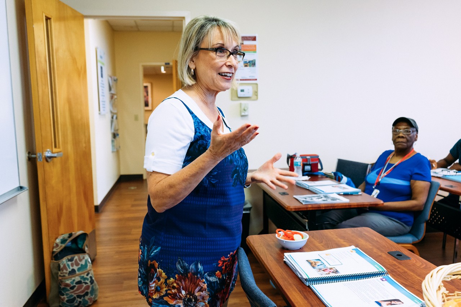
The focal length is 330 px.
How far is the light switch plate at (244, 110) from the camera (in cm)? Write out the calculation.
Endpoints: (244, 102), (244, 116)
True span ≈ 13.9 cm
Span in pixels = 116 - 102 = 14 px
Depth = focal length × true span / span in pixels = 330 × 13.9 / 14 = 327.6 cm
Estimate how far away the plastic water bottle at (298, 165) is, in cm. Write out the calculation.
Endpoints: (297, 153), (298, 176)
True span ≈ 20.1 cm
Span in pixels = √((298 - 297)² + (176 - 153)²) = 23 px
Depth = focal length × true span / span in pixels = 330 × 20.1 / 23 = 288.4 cm
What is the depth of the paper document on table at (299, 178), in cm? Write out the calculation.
Endpoints: (287, 177), (309, 177)
True span ≈ 18.7 cm
Span in pixels = 309 - 287 = 22 px
Depth = focal length × true span / span in pixels = 330 × 18.7 / 22 = 280.5 cm
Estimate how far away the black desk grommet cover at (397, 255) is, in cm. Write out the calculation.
Endpoints: (387, 252), (410, 258)
True span ≈ 8.9 cm
Span in pixels = √((410 - 387)² + (258 - 252)²) = 24 px
Depth = focal length × true span / span in pixels = 330 × 8.9 / 24 = 122.4 cm
